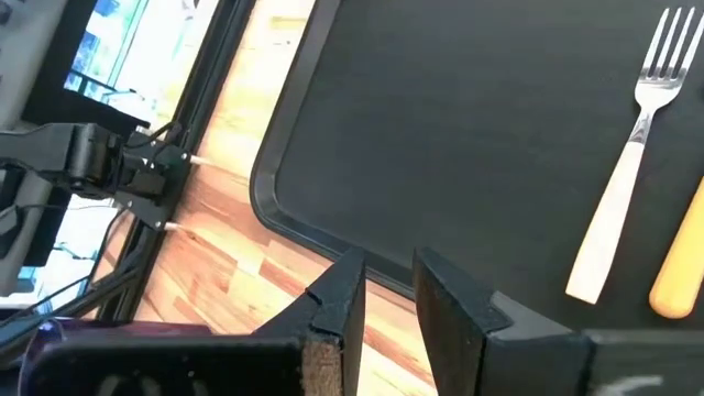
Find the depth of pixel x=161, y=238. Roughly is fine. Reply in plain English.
Measured from the camera, pixel x=161, y=238 is 543 mm away.
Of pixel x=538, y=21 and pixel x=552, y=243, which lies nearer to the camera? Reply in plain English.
Comparing how far pixel x=538, y=21 and pixel x=552, y=243 are from the camera, the nearer is pixel x=552, y=243.
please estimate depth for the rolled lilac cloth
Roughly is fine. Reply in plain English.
I can't tell, because I don't see any rolled lilac cloth.
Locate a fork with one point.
x=630, y=143
